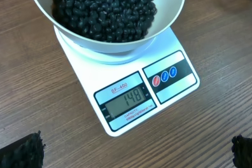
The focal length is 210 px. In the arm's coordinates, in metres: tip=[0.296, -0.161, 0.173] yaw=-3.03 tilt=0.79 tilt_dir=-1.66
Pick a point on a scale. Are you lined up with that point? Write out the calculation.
Scale: at (130, 98)
Going straight down, the gripper lands at: (115, 142)
Offset right in the picture ~ 0.015 m
Offset up in the picture ~ 0.054 m
Picture right, in the arm's axes = (cos(yaw), sin(yaw)) = (cos(-3.03), sin(-3.03)) = (-0.994, -0.111)
Picture up, in the arm's axes = (-sin(yaw), cos(yaw)) = (0.111, -0.994)
Move = offset right * picture right + offset up * picture up = 0.015 * (-0.994, -0.111) + 0.054 * (0.111, -0.994) = (-0.009, -0.055) m
Target = tip + move = (0.296, -0.161) + (-0.009, -0.055) = (0.287, -0.216) m
Distance to move = sqrt((-0.009)**2 + (-0.055)**2) = 0.056 m
Lined up (within 0.02 m)? 0.056 >= 0.02, so no
